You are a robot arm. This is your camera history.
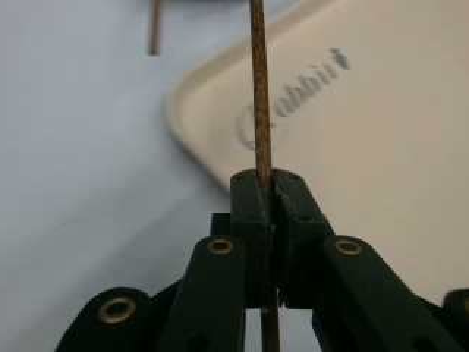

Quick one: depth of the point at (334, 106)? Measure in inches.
About 7.8 in
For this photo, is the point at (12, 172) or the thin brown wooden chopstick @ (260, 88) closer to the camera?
The thin brown wooden chopstick @ (260, 88)
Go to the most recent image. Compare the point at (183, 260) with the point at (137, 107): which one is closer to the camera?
The point at (183, 260)
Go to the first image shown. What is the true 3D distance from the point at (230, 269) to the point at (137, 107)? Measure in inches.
About 6.0 in
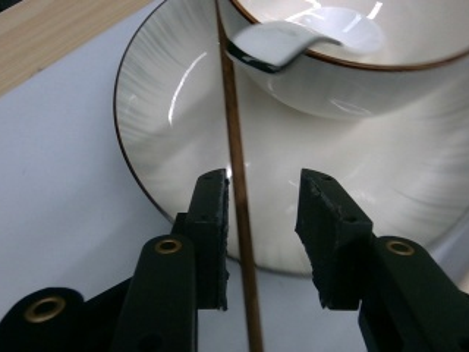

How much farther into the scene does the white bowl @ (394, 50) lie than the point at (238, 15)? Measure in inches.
About 1.9 in
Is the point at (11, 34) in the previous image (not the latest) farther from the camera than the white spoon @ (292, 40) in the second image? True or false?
True
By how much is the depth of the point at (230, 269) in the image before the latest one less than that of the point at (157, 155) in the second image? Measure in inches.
3.6 in
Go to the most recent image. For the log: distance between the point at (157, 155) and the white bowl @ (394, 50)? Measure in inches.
About 5.2 in
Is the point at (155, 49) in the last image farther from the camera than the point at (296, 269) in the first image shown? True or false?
True
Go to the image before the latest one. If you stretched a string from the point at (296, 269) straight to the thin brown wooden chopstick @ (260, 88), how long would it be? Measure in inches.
About 2.5 in
